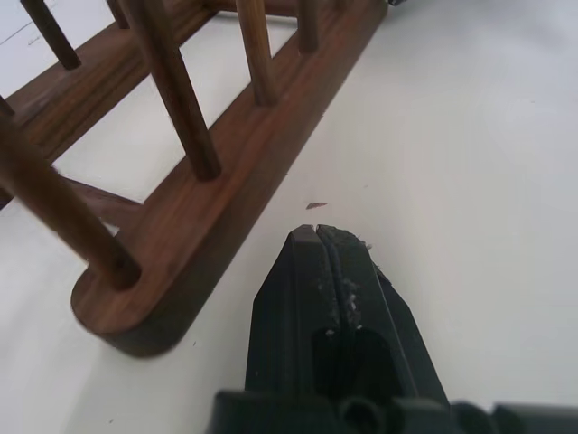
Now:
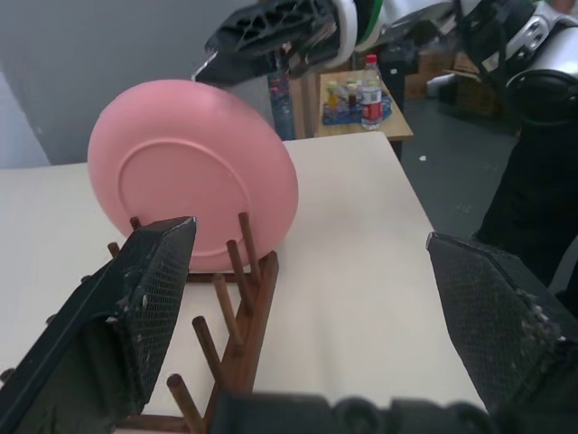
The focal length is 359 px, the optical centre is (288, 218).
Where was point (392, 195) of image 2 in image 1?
out of view
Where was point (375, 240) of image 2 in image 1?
out of view
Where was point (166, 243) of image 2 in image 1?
on the gripper
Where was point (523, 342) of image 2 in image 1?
on the gripper
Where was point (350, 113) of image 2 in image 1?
out of view
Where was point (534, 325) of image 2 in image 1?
on the gripper
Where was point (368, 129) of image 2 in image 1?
out of view
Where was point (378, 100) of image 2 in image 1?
out of view
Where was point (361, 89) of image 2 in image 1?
out of view
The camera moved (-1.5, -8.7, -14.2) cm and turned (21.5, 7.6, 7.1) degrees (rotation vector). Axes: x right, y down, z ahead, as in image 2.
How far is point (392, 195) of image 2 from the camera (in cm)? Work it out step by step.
In image 1: out of view, so can't triangulate
Estimated depth ≈ 45.0 cm
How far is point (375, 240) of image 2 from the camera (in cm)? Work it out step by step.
In image 1: out of view, so can't triangulate
Estimated depth ≈ 38.2 cm
